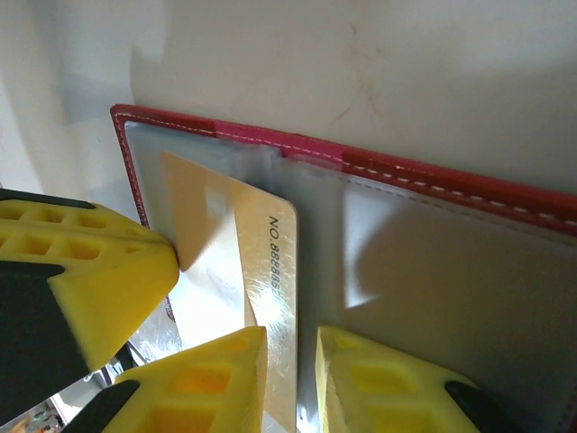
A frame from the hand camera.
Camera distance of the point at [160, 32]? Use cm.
10.0 cm.
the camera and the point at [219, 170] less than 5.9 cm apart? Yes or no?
No.
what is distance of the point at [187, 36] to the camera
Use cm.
9.2 cm.
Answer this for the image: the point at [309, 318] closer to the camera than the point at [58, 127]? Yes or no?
Yes.
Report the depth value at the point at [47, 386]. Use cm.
10.4 cm.
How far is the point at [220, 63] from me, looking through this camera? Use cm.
8.8 cm.
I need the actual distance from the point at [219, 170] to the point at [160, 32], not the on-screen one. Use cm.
4.9 cm.
